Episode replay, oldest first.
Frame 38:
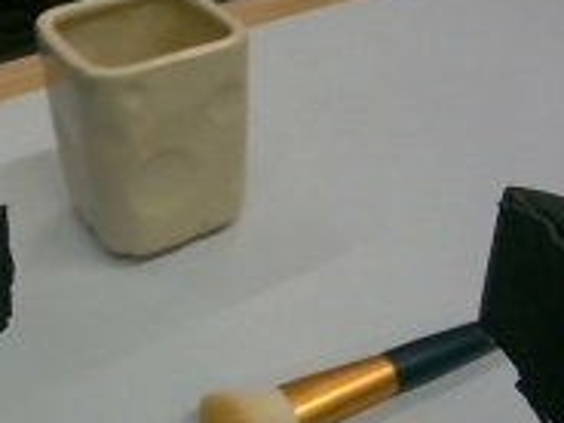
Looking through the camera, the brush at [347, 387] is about 0.262 metres away.
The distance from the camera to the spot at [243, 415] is 0.243 metres.
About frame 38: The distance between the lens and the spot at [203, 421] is 0.248 metres.
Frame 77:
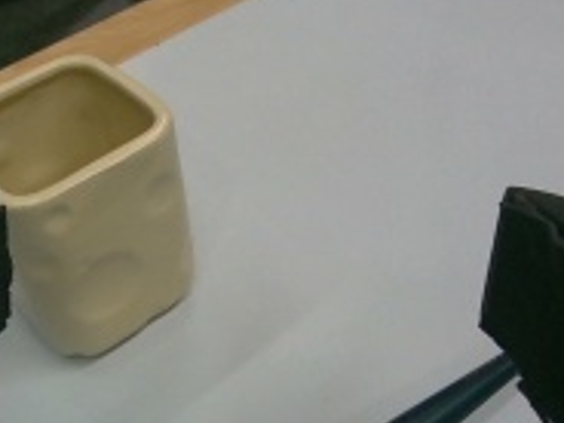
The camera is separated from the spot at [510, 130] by 0.419 metres.
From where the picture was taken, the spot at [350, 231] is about 0.361 metres away.
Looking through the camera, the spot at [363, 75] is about 0.460 metres away.
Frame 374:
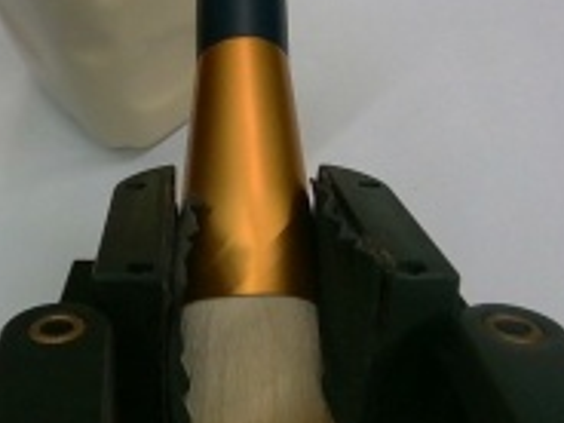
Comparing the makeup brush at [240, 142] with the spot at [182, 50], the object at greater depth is the spot at [182, 50].
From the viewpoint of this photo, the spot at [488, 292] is 0.250 metres away.
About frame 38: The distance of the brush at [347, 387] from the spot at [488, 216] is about 0.153 metres.
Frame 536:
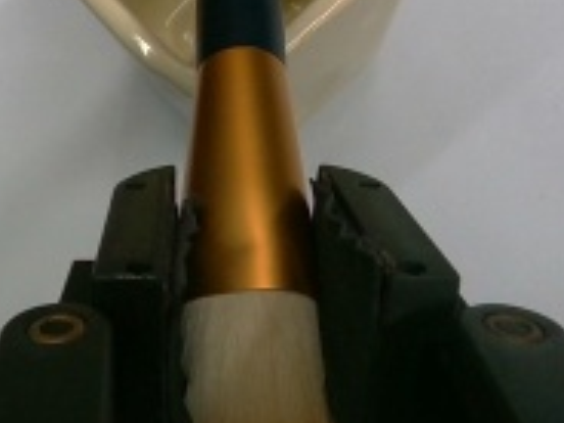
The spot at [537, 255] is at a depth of 0.263 metres.
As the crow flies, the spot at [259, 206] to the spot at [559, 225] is 0.196 metres.
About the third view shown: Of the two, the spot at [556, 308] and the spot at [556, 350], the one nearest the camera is the spot at [556, 350].
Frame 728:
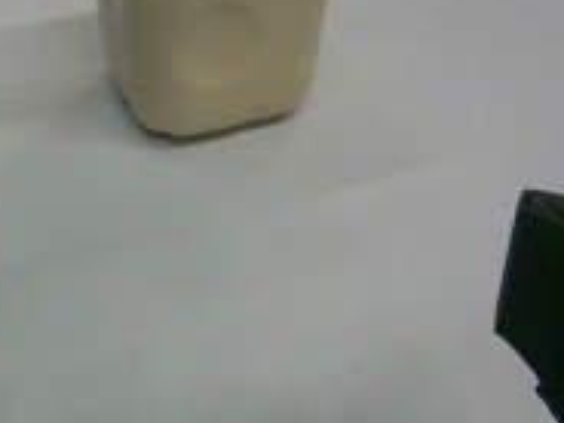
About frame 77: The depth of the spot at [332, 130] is 0.421 metres.
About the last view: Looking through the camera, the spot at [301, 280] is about 0.235 metres away.
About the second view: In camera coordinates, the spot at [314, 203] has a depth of 0.376 metres.
